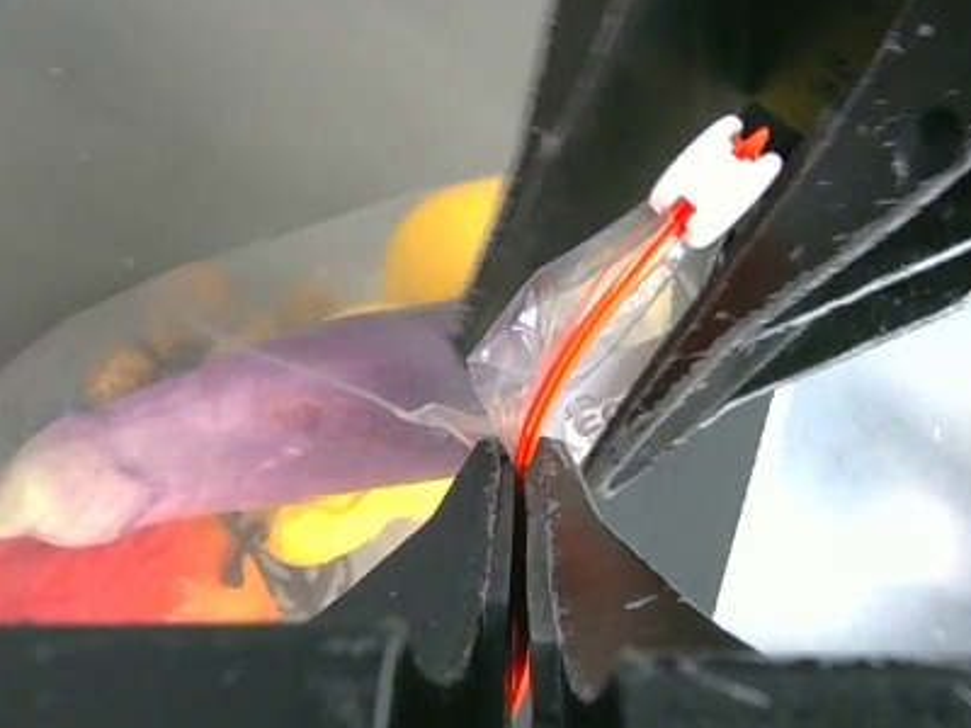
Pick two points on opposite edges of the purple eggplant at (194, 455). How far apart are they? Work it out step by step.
Physical size ≈ 2.9 cm
Edge pixels: (179, 377), (205, 513)
Size in pixels = √((205 − 179)² + (513 − 377)²) = 138 px
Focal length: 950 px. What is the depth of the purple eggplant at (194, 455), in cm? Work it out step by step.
Distance from the camera = focal length × physical size / size in pixels = 950 × 2.9 / 138 = 20.0 cm
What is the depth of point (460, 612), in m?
0.083
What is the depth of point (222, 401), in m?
0.194
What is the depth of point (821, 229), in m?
0.128
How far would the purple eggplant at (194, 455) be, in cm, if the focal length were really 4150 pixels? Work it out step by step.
Distance from the camera = focal length × physical size / size in pixels = 4150 × 2.9 / 138 = 87.2 cm
